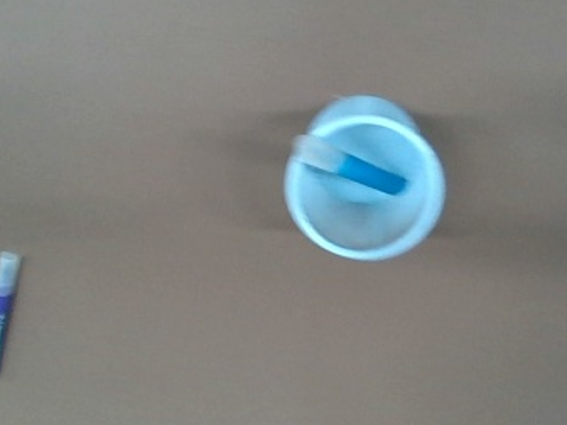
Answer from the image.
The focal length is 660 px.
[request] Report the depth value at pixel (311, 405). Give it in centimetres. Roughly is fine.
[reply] 56 cm.
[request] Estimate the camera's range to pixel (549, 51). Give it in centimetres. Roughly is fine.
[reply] 44 cm.
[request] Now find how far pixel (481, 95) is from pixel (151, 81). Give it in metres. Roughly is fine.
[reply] 0.24 m.
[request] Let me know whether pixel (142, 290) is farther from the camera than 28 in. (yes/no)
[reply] No.
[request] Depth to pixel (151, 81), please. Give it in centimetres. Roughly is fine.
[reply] 48 cm.
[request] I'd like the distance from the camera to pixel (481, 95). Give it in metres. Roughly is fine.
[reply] 0.46 m.
